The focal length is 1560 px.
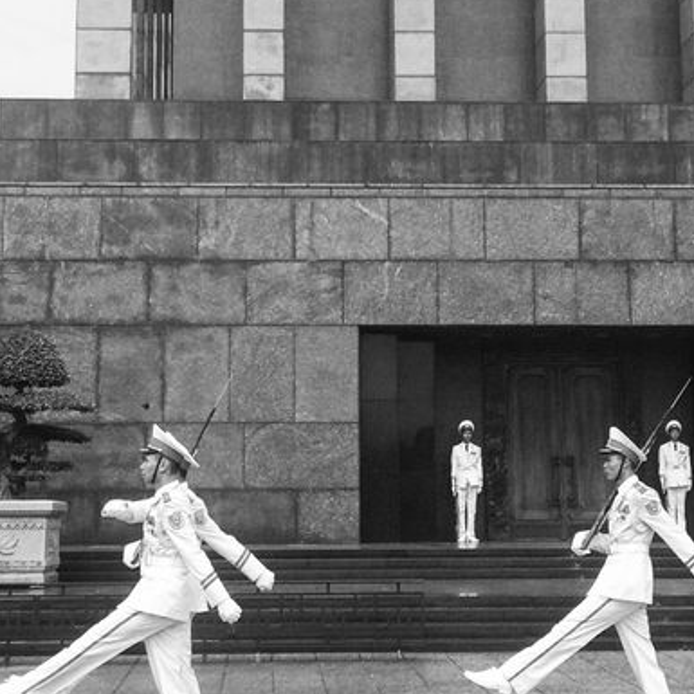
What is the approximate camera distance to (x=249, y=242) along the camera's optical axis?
22.7 m

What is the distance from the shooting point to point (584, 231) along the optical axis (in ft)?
75.2

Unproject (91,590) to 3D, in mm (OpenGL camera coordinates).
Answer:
(-2893, -2739, -17834)

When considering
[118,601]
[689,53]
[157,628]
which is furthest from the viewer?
[689,53]

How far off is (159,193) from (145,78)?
41.4 ft

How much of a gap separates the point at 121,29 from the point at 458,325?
920 centimetres

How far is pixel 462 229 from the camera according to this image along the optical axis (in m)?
22.9

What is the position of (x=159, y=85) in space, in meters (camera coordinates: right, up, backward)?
(-4.46, 6.21, -36.67)

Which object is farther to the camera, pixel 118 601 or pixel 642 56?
pixel 642 56

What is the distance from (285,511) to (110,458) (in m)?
2.58

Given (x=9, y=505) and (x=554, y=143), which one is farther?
(x=554, y=143)

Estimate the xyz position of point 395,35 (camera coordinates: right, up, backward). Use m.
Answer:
(0.89, 5.67, -27.99)

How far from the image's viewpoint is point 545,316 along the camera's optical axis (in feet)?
74.7

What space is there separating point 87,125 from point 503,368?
7539mm

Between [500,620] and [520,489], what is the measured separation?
8540 millimetres

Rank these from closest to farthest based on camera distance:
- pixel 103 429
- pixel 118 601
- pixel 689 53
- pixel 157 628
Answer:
pixel 157 628 → pixel 118 601 → pixel 103 429 → pixel 689 53

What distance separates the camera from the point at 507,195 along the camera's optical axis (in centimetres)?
2300

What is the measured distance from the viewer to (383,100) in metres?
27.3

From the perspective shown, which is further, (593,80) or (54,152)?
(593,80)

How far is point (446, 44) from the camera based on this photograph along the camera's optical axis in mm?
29489

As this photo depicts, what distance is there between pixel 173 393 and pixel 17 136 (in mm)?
5090

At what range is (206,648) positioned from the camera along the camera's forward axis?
15041 mm

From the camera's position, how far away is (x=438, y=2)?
1163 inches
